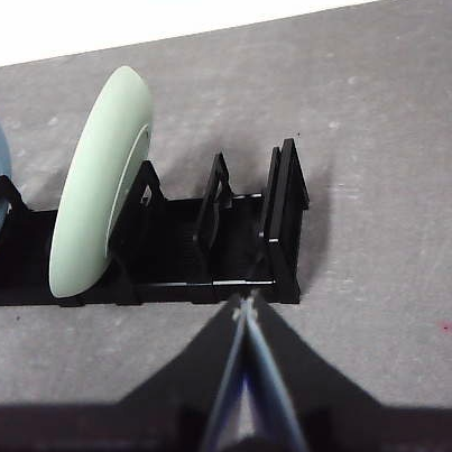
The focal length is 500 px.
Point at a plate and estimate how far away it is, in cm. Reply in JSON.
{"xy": [111, 149], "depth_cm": 34.5}
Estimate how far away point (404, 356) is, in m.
0.36
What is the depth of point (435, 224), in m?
0.43
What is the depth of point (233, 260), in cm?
44.5
